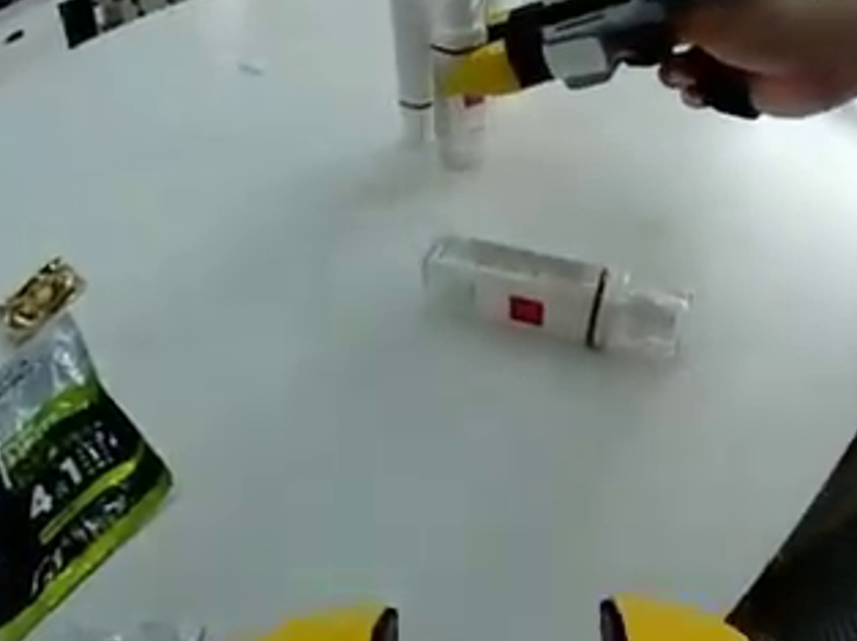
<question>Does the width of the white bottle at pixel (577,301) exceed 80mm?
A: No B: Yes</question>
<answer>A</answer>
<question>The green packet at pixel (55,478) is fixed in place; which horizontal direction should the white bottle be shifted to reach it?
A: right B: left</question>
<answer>B</answer>
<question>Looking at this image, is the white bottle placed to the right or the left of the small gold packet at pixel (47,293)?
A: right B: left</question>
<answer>A</answer>
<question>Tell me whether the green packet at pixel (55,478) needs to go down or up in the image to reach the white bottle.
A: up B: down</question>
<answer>A</answer>
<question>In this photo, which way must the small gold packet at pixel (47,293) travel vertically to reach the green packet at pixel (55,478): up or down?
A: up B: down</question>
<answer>B</answer>
